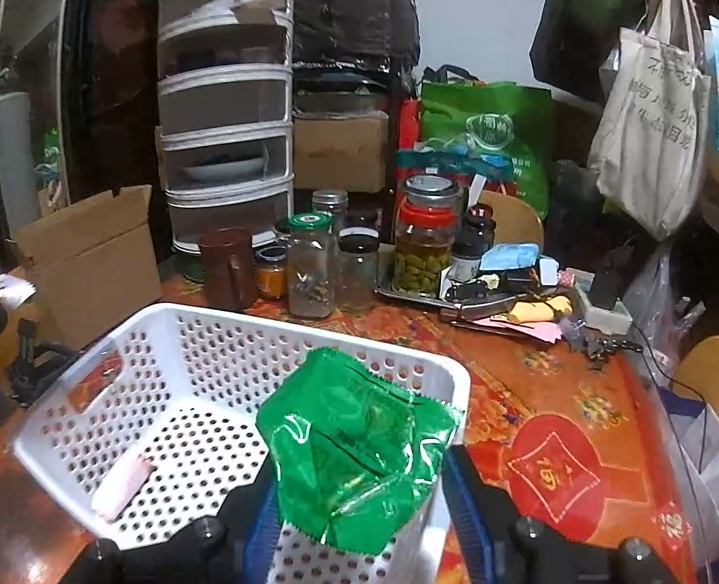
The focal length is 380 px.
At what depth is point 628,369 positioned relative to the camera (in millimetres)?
459

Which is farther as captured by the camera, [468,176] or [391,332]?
[468,176]

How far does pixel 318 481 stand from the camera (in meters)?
0.098

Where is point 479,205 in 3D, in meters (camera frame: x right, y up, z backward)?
(0.316, 0.239, -0.962)

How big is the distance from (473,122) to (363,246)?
0.630m

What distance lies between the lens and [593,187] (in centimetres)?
90.4

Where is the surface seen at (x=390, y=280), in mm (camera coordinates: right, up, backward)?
(51, 20, -628)

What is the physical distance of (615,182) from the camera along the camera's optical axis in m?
0.604

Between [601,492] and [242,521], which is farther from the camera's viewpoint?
[601,492]

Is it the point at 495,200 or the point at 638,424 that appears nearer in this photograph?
the point at 638,424

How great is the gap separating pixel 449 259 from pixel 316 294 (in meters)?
0.212

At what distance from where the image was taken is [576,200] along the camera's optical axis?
0.932 metres

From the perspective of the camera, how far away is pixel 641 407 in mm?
386

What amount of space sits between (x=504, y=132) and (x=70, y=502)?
1.066 m

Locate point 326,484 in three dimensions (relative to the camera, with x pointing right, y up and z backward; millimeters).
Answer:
(-10, -55, -98)

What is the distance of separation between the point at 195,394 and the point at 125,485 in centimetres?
13.6

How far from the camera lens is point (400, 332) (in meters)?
0.526

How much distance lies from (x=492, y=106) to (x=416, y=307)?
2.142 ft

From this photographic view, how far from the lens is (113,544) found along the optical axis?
5.6cm

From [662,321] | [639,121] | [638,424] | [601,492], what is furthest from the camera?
[662,321]

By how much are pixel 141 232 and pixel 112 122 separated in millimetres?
694

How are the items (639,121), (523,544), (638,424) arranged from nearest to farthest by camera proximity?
(523,544) < (638,424) < (639,121)

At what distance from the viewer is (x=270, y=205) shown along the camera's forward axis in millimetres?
631
